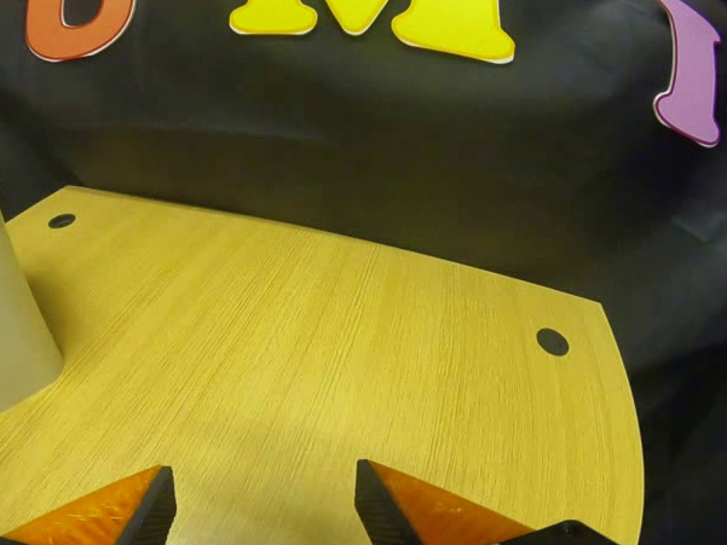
Q1. How much distance separates the camera from the spot at pixel x=445, y=532?
1. 5.2 cm
2. 1.7 cm
3. 9.0 cm
4. 3.0 cm
A1. 3

Q2. How much distance separates the camera from the spot at pixel x=541, y=541?
1. 57.0 cm
2. 14.4 cm
3. 7.2 cm
4. 28.6 cm
A2. 3

Q3. How much distance separates the camera from the desk at x=288, y=358?
1. 20.6 cm
2. 42.2 cm
A3. 2

